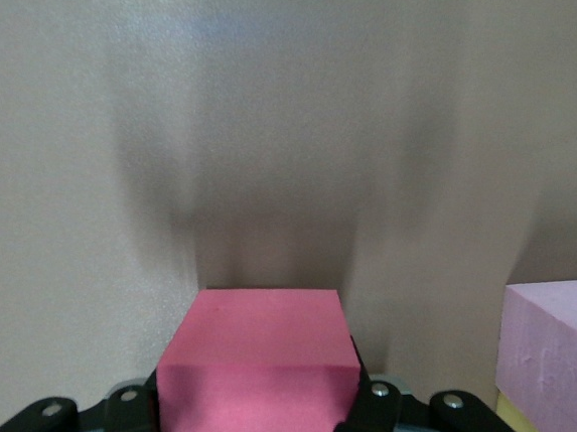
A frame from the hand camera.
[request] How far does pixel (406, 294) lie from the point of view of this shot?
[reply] 0.193 meters
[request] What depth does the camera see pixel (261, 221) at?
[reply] 0.176 meters
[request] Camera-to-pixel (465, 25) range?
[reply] 0.166 meters
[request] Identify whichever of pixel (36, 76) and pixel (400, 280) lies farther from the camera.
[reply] Pixel (400, 280)
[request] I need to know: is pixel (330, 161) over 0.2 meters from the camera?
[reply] No
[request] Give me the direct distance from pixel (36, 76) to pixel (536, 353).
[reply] 0.245 meters
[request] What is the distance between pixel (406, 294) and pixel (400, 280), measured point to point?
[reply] 0.008 meters
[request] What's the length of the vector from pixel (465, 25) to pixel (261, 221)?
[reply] 0.124 meters
